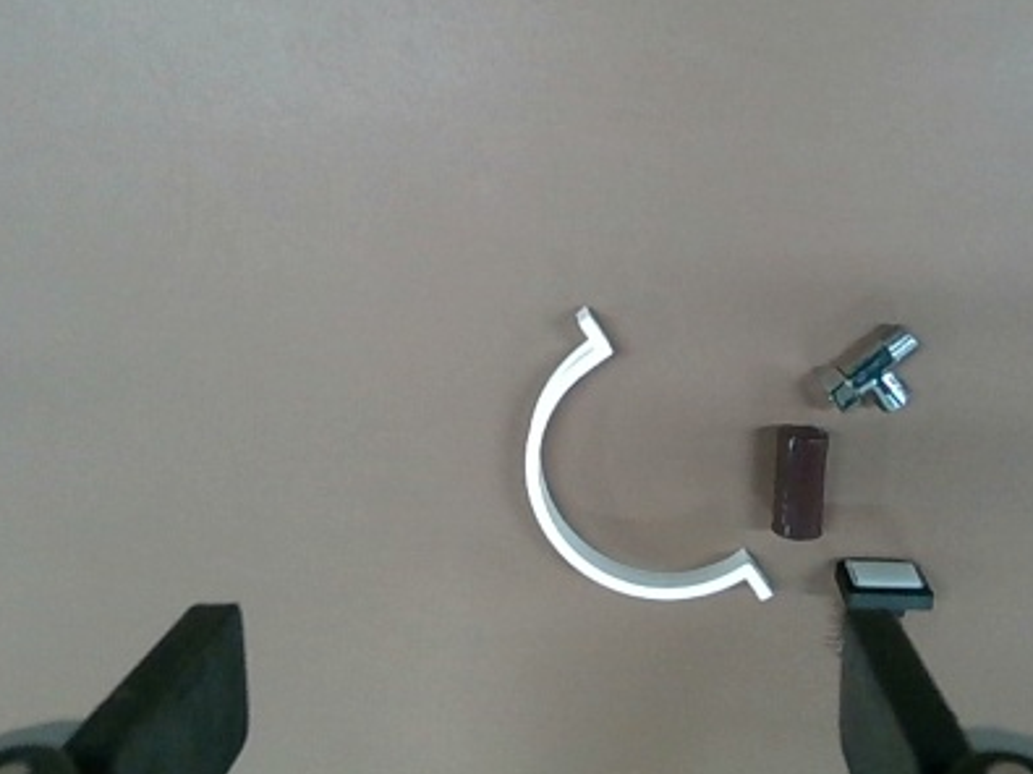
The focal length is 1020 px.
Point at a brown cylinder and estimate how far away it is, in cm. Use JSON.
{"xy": [798, 443], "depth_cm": 57.4}
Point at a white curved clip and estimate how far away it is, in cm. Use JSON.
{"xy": [584, 558], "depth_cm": 58.7}
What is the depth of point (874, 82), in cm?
57.0
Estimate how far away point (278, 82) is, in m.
0.565
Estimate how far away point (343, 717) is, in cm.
62.0
